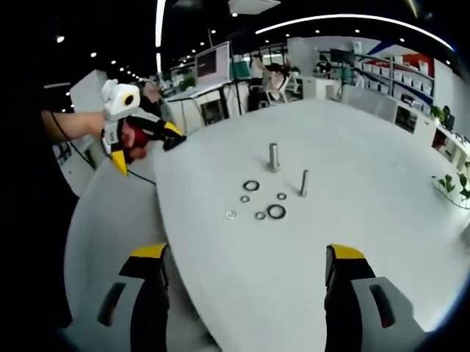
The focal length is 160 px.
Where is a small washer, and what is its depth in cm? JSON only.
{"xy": [275, 207], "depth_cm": 28.4}
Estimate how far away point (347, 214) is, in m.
0.24
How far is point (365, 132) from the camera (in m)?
0.48
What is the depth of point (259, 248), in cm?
22.6
